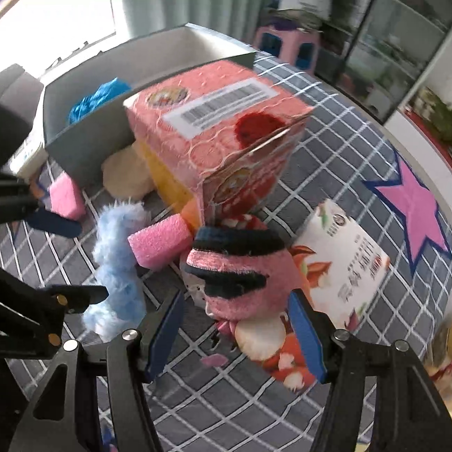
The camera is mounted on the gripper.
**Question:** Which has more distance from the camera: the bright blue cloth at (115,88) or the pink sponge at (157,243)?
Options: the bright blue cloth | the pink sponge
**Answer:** the bright blue cloth

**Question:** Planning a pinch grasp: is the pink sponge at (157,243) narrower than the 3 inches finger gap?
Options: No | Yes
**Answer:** Yes

